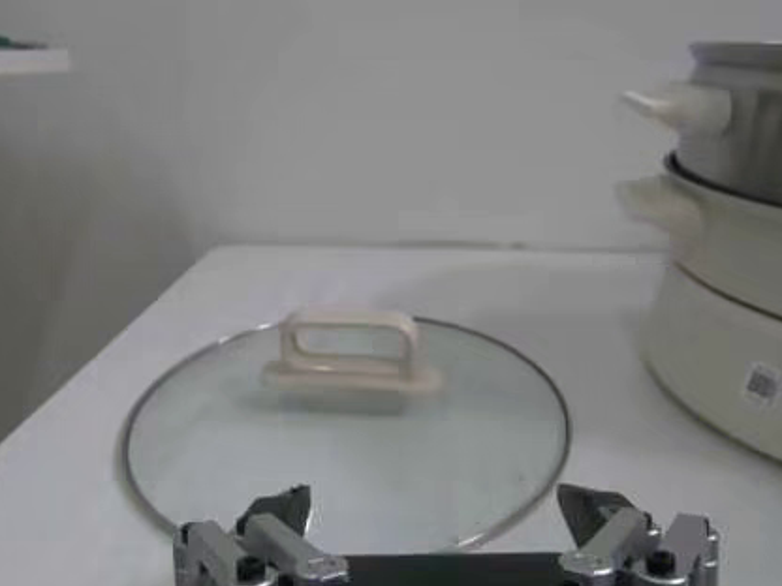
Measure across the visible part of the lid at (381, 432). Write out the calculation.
Physical size ≈ 27.8 cm
Endpoints: (125, 432), (568, 432)
Apparent size = 568 - 125 = 443 px
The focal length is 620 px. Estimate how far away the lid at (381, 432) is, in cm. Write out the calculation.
Depth = focal length · physical size / apparent size = 620 · 27.8 / 443 = 38.9 cm
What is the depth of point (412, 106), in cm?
65.4
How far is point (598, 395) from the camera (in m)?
0.431
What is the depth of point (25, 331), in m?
0.807
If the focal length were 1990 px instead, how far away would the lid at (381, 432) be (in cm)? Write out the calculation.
Depth = focal length · physical size / apparent size = 1990 · 27.8 / 443 = 124.9 cm
